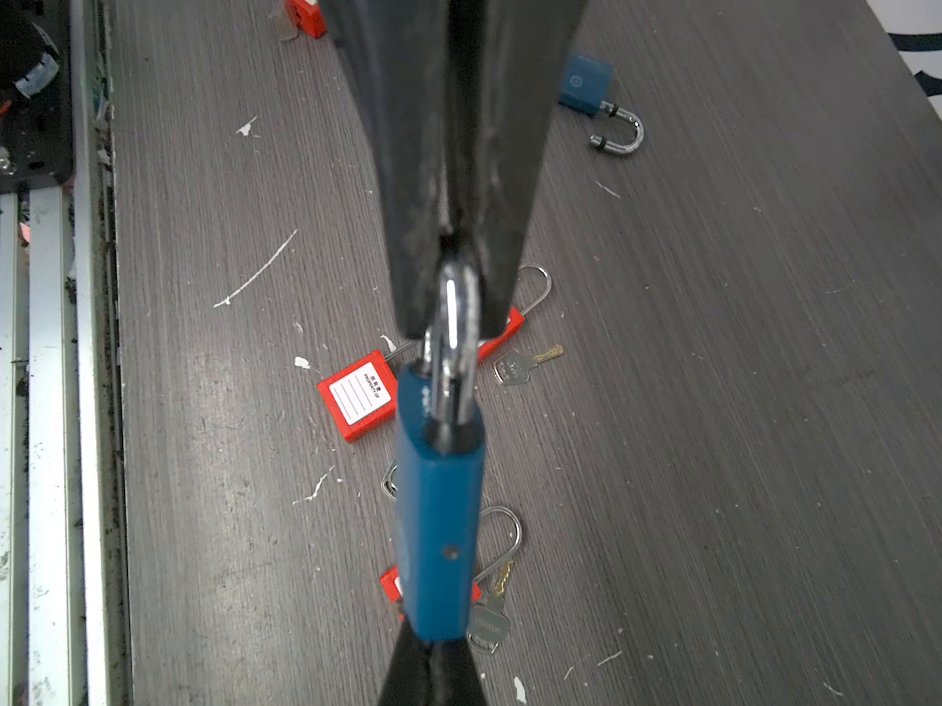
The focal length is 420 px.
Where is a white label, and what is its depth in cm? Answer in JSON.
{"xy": [359, 390], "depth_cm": 26.4}
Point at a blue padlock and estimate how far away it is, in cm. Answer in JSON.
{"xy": [590, 74], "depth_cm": 35.0}
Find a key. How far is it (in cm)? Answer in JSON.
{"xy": [514, 367], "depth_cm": 29.4}
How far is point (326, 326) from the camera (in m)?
0.296
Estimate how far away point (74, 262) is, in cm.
29.9
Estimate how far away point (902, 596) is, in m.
0.270
